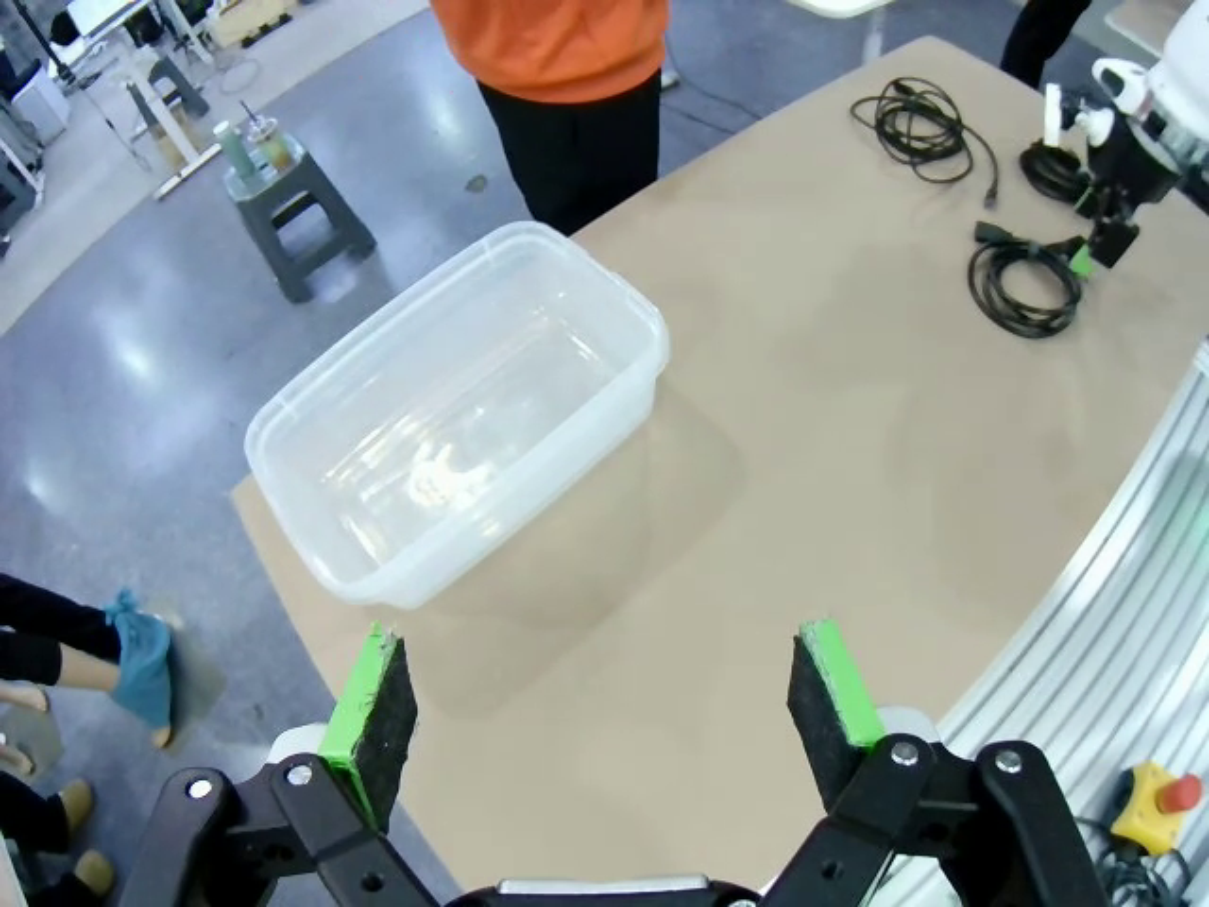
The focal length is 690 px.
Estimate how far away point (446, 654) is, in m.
0.54
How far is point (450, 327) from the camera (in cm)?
62.1
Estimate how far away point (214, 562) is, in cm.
162.0
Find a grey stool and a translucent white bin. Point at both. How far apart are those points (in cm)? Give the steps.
Grey stool: pixel (271, 199), depth ≈ 167.4 cm
Translucent white bin: pixel (476, 395), depth ≈ 64.3 cm
Difference in the image plane ≈ 106.8 cm
Depth difference = 167.4 − 64.3 = 103.1 cm
Straight-line distance = √(difference in the image plane² + depth difference²) = √(106.8² + 103.1²) = 148.4 cm
